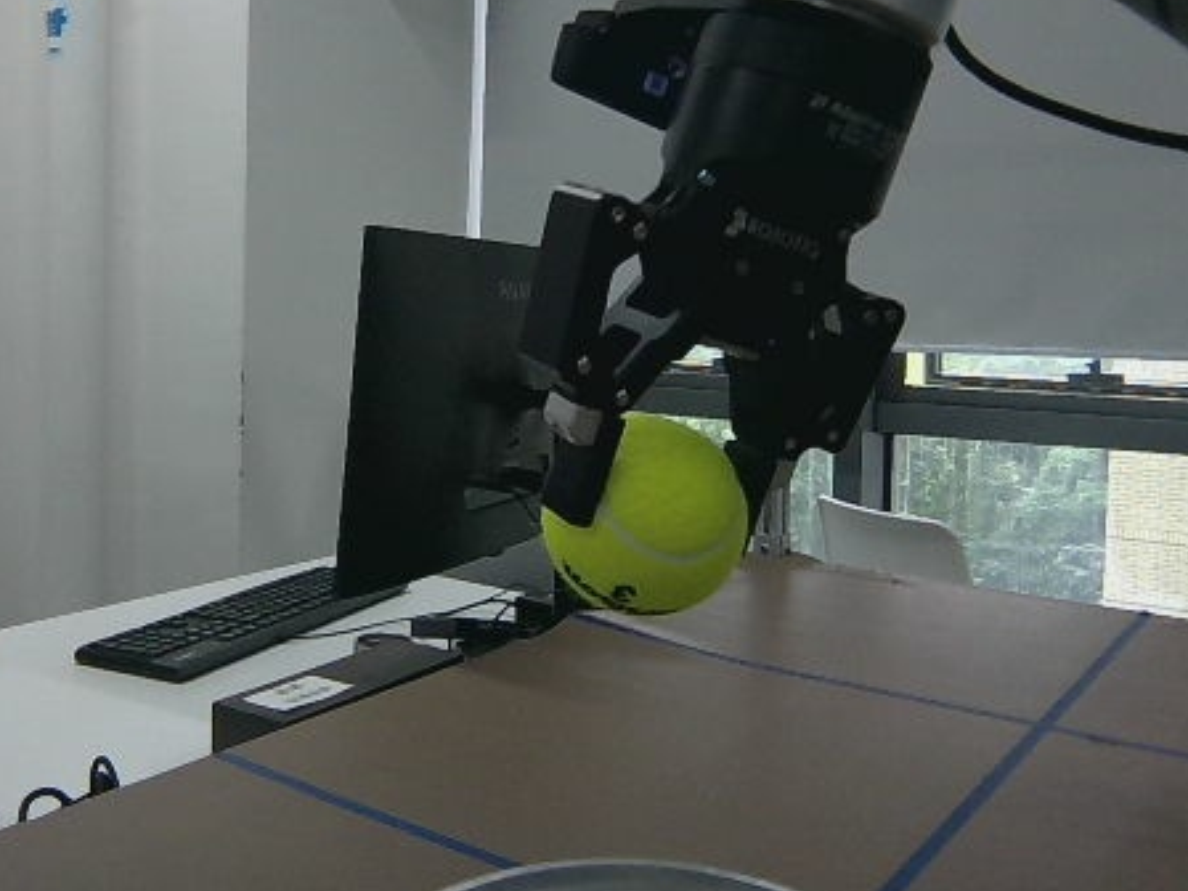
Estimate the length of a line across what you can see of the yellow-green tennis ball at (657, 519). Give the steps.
True size ~ 5.8 cm
Endpoints: (585, 601), (720, 448)
Size in the image = sqrt((720 - 585)**2 + (601 - 448)**2) = 204 px
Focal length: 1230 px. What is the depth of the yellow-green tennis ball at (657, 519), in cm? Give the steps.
Distance from the camera = focal length * true size / size in the image = 1230 * 5.8 / 204 = 35.0 cm
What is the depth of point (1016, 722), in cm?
85.9
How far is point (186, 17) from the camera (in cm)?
249.5
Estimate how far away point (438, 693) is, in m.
0.89
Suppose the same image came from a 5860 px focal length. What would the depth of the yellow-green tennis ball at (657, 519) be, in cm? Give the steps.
Distance from the camera = focal length * true size / size in the image = 5860 * 5.8 / 204 = 166.6 cm
